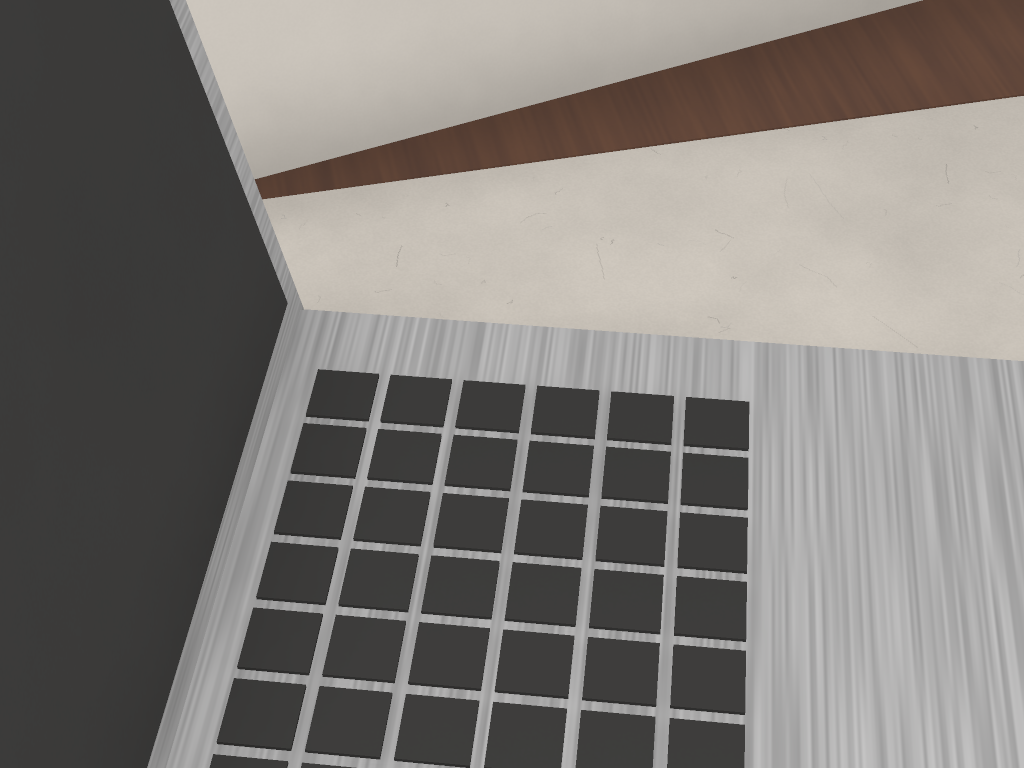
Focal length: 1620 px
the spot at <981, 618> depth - 36 centimetres
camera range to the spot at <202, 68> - 38 centimetres
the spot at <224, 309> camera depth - 38 centimetres
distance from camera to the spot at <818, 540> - 38 centimetres
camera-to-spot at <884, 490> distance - 39 centimetres
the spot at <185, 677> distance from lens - 35 centimetres
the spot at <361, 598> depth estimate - 37 centimetres
